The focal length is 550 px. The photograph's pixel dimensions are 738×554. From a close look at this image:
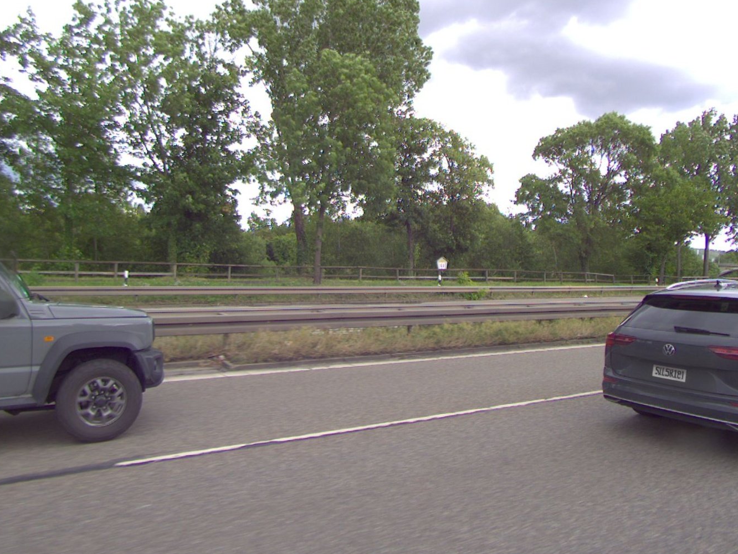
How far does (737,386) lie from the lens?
13.0ft

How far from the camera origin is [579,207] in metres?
46.7

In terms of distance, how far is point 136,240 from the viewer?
112ft

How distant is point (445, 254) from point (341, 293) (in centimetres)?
1634

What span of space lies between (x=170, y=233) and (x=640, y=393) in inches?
1077

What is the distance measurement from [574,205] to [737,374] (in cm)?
4599

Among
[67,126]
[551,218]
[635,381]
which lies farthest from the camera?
[551,218]

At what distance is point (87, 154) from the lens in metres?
26.0

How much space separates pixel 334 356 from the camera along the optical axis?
30.7ft

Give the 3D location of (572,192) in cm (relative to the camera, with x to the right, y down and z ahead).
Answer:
(1802, -725, 4902)

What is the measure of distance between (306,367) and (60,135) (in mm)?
21631

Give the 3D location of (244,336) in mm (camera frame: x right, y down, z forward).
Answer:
(-2070, 945, 8977)

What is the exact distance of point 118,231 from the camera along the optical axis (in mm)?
31549

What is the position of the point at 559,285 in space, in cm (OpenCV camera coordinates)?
(1302, 57, 3772)

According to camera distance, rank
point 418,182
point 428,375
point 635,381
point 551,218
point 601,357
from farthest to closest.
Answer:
point 551,218 > point 418,182 > point 428,375 > point 601,357 > point 635,381

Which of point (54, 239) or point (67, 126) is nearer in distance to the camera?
point (67, 126)

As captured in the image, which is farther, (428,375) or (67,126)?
(67,126)

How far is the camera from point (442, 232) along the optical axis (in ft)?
134

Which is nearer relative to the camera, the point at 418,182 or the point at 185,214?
the point at 185,214

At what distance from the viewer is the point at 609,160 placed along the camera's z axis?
5125 centimetres

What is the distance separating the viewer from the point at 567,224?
46136 millimetres

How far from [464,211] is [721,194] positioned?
32541 mm

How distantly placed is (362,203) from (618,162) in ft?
93.9
